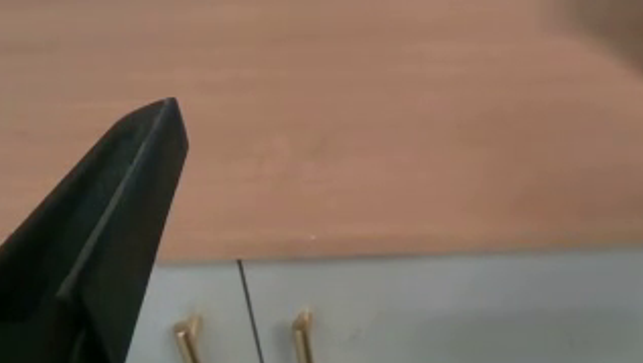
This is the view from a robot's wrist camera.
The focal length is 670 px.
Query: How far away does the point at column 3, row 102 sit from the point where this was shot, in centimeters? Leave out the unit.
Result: 54.0
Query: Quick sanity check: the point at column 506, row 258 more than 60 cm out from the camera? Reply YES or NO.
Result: NO.
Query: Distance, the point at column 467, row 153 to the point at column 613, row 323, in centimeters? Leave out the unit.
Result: 16.9
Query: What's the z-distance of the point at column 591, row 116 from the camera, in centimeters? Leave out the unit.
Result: 47.6
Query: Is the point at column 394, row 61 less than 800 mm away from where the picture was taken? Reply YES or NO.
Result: YES.
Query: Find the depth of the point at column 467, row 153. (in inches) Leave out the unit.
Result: 17.8
